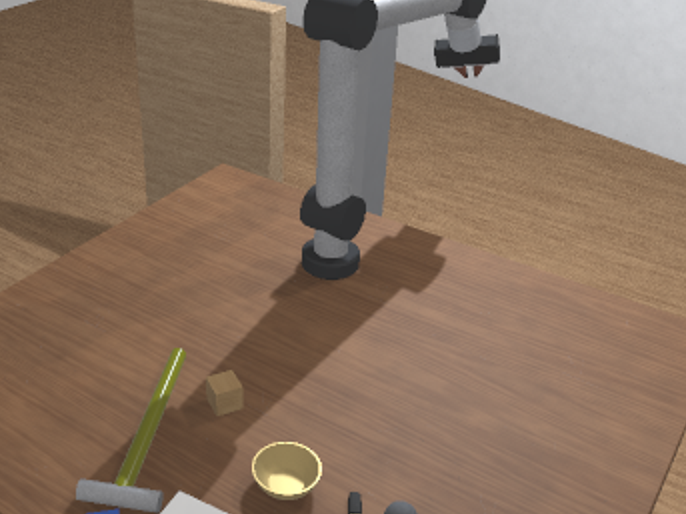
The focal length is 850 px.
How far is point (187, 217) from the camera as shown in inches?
68.34

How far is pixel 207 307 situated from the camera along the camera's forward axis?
58.17 inches

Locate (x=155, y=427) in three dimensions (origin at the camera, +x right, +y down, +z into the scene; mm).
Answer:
(-267, 242, 1199)

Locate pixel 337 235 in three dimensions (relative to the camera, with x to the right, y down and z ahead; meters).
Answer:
(-0.011, -0.040, 1.519)

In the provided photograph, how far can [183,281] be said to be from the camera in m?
1.540

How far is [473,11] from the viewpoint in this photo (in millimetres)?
1646

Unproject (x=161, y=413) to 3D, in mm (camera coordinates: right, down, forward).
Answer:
(-264, 227, 1225)

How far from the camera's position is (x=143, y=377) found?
1.313 metres

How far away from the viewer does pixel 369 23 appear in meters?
1.344

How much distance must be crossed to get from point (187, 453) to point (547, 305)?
0.702m

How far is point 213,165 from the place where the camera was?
111.27 inches

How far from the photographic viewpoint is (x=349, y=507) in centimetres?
112.2

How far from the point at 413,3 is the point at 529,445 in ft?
2.463

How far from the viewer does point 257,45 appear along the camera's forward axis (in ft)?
8.219
